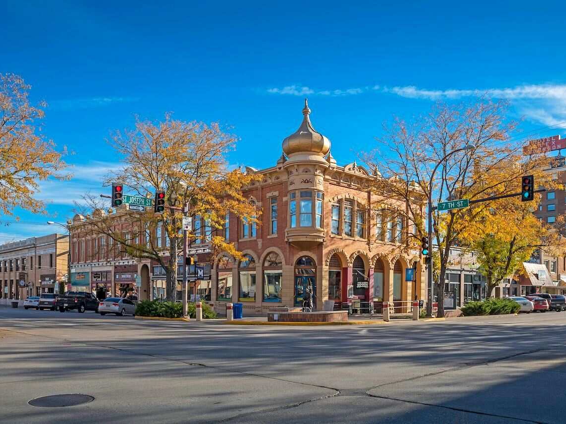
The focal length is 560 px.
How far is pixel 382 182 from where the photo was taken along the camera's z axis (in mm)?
34559

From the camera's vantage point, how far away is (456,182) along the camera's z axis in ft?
111

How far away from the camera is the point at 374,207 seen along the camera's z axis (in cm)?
3906

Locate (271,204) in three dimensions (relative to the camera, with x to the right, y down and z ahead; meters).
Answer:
(-0.82, -0.55, 40.31)

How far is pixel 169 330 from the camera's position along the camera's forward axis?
2283 centimetres

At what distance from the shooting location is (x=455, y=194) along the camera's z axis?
114 feet

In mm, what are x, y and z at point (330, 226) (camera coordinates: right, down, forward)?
(3294, 979, 38970)

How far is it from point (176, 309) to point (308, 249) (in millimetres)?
10210

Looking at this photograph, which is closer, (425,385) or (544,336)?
(425,385)

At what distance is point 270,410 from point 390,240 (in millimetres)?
38188

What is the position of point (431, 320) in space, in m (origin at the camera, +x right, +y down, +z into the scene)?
(8.42, 6.20, 32.11)

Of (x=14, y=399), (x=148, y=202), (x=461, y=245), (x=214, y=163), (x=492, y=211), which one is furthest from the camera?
(x=461, y=245)

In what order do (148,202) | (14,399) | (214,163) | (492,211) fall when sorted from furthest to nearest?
(492,211), (214,163), (148,202), (14,399)

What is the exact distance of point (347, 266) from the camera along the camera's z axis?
40263 mm

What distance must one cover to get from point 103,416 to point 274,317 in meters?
22.3

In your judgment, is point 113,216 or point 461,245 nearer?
point 113,216

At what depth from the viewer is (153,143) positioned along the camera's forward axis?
3252 cm

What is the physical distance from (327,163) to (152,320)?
1530 centimetres

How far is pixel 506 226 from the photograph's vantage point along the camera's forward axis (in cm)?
3337

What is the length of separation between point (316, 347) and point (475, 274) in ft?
152

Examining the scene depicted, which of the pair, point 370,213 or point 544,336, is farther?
point 370,213

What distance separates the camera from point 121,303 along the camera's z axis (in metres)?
39.8

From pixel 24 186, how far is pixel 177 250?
19.9m
